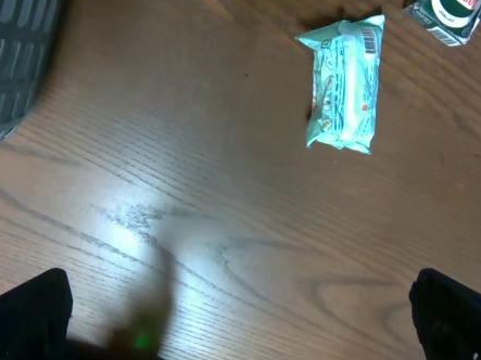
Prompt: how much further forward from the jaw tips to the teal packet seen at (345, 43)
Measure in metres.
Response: 0.244

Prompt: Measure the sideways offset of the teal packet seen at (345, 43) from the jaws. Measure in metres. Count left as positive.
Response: -0.091

